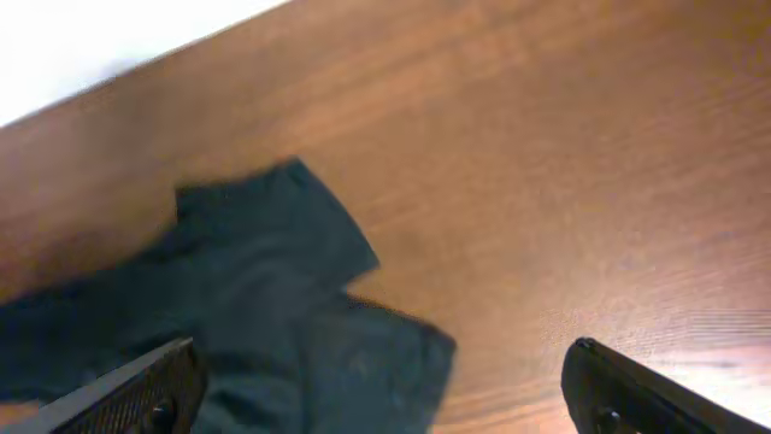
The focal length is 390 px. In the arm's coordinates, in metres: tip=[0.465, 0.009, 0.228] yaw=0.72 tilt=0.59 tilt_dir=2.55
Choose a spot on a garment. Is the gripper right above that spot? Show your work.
Garment: pixel (328, 365)
Going straight down, the gripper lands at: (431, 296)
Error right in the picture ≈ -0.088 m
Error up in the picture ≈ -0.060 m
Picture right, in the arm's axes = (cos(yaw), sin(yaw)) = (cos(0.72), sin(0.72)) = (0.752, 0.659)
Picture up, in the arm's axes = (-sin(yaw), cos(yaw)) = (-0.659, 0.752)
Move = error right * picture right + error up * picture up = -0.088 * (0.752, 0.659) + (-0.060) * (-0.659, 0.752) = (-0.027, -0.103) m
Goal = tip + move = (0.465, 0.009) + (-0.027, -0.103) = (0.438, -0.094) m
Length of the move = sqrt((-0.027)^2 + (-0.103)^2) = 0.106 m
Lined up (within 0.02 m)? 0.106 >= 0.02, so no
